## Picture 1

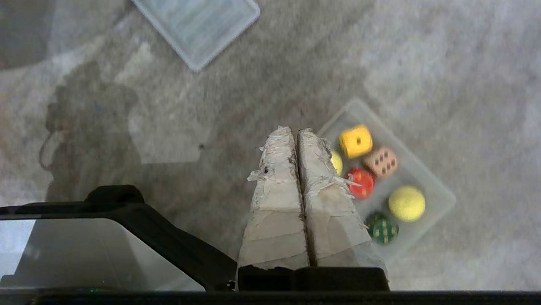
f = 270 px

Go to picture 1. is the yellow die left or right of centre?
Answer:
Right
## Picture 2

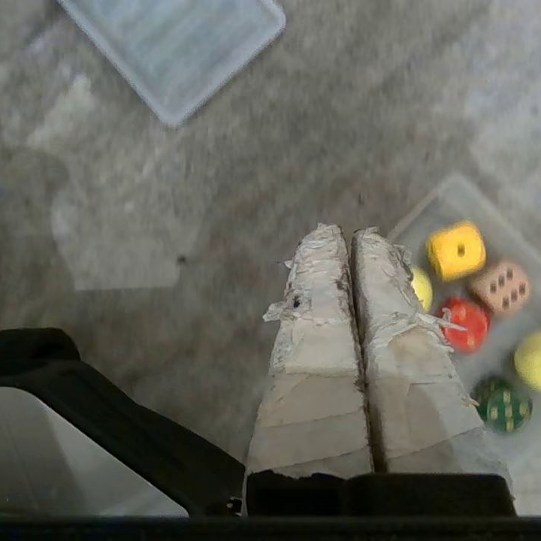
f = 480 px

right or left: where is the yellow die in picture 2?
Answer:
Right
